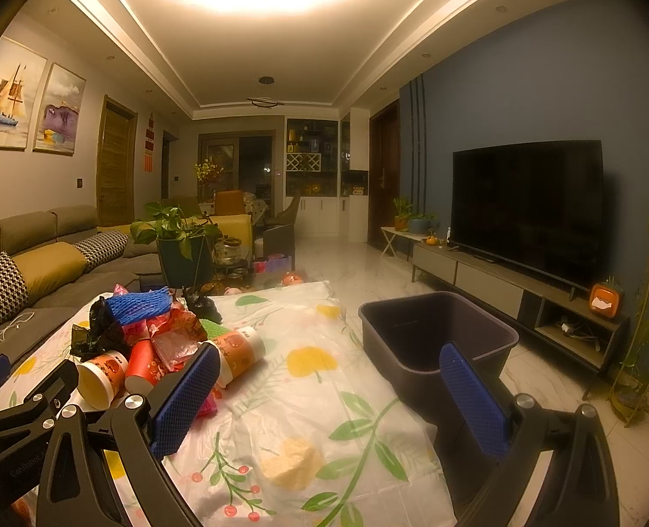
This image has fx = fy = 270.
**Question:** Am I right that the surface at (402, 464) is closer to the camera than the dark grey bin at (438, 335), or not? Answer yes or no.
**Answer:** Yes.

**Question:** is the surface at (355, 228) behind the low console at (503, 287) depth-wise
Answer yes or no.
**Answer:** Yes.

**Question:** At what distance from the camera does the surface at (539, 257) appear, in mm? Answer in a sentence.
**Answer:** Relative to the camera, the surface at (539, 257) sits at a depth of 1231 mm.

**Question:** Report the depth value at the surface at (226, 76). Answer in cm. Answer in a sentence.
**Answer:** The estimated depth of the surface at (226, 76) from the camera is 290.8 cm.

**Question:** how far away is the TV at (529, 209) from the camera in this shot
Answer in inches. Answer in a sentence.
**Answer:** The range from the camera to the TV at (529, 209) is 51.0 in.

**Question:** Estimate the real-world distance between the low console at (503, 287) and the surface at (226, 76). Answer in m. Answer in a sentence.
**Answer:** A string stretched from the low console at (503, 287) to the surface at (226, 76) would measure 3.995 m.

